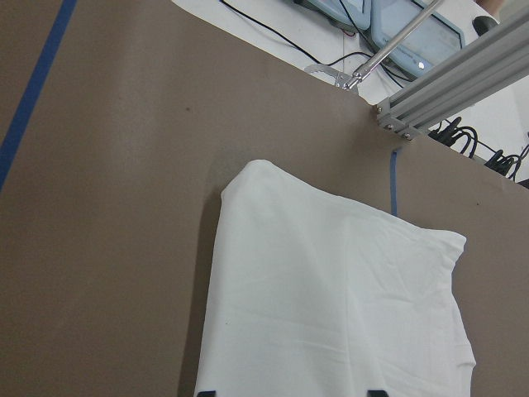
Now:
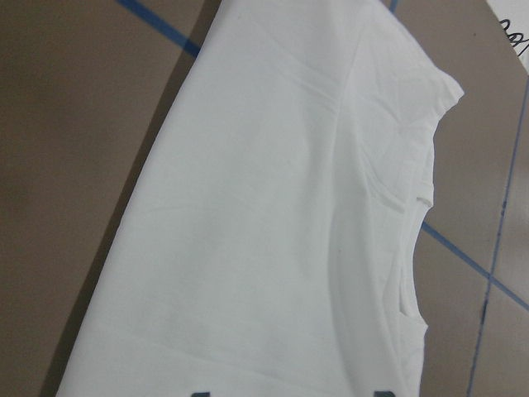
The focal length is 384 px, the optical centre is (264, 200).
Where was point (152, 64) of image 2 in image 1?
out of view
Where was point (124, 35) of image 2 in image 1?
out of view
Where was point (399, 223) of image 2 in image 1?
out of view
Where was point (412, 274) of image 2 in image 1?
out of view
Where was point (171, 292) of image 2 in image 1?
out of view
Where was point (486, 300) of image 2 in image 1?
out of view
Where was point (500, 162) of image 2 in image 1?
out of view
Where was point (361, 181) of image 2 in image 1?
out of view
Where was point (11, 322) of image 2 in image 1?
out of view
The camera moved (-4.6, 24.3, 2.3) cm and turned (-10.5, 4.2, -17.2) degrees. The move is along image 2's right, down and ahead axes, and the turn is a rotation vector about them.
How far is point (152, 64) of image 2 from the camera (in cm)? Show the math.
Match in image 1: out of view, so can't triangulate
Depth by eye ≈ 26.8 cm
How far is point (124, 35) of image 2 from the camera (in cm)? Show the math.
Match in image 1: out of view, so can't triangulate
Depth by eye ≈ 25.6 cm
